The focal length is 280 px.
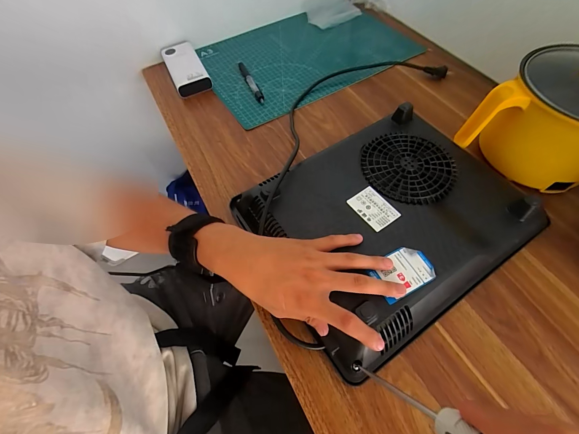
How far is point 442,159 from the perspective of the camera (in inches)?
15.14

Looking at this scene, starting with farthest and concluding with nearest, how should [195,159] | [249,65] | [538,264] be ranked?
[249,65] → [195,159] → [538,264]

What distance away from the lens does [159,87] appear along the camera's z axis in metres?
0.585

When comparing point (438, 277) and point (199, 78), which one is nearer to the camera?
point (438, 277)

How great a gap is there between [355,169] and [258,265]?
19.9cm

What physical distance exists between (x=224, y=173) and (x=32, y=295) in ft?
0.899

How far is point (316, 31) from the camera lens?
67.4 centimetres

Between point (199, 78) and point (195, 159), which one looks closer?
point (195, 159)

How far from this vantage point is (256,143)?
19.06 inches

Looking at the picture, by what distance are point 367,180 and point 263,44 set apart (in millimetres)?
466

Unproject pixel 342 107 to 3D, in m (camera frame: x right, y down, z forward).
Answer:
(0.098, -0.202, 0.519)

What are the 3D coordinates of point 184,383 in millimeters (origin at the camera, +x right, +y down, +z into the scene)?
(-145, 230, 387)

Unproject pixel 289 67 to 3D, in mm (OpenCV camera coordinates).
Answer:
(0, -316, 592)

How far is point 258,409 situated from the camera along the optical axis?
422 millimetres

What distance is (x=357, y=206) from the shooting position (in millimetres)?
349

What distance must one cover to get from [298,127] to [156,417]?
451 mm

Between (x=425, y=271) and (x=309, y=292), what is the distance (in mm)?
132

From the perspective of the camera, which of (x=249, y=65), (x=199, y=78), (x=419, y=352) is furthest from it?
(x=249, y=65)

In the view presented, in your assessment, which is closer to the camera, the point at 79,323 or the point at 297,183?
the point at 79,323

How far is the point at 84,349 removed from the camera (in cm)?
25.7

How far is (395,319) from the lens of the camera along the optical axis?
0.282 m

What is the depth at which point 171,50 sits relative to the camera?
0.593m

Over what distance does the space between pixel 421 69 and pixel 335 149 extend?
32.1 centimetres
